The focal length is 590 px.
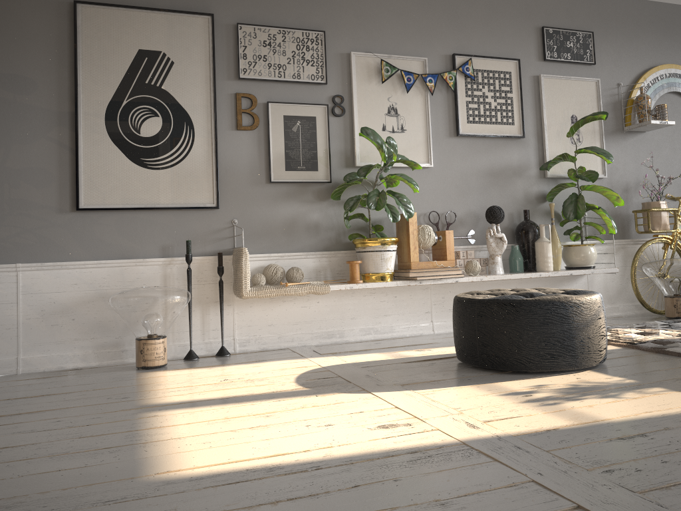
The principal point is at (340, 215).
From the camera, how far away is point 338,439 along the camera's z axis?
1.82 meters

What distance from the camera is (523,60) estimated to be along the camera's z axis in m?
4.53

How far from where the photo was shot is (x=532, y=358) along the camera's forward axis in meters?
2.61

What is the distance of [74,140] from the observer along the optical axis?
3.41m

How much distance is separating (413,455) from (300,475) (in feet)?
1.08

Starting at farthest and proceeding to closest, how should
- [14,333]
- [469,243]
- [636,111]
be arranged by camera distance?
[636,111], [469,243], [14,333]

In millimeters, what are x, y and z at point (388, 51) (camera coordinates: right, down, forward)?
(340, -1153, 4145)

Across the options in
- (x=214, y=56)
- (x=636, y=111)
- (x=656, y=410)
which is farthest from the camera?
(x=636, y=111)

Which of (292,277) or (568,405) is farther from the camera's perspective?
(292,277)

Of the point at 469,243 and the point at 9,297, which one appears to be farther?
the point at 469,243

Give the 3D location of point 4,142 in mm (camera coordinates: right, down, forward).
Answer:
(-1881, -409, 3292)

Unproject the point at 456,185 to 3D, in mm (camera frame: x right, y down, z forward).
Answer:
(838, -216, 4249)

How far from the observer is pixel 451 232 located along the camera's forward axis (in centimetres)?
390

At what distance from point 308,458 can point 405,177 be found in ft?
7.49

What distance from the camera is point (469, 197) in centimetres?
428

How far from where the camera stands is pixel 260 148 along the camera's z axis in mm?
3783

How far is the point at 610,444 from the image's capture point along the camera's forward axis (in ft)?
5.52

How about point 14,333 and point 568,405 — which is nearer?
point 568,405

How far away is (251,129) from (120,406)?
6.38ft

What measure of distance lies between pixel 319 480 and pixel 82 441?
0.89 meters

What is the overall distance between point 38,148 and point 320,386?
7.00 ft

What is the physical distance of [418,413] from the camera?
207 cm

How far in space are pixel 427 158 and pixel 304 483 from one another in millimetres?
2972
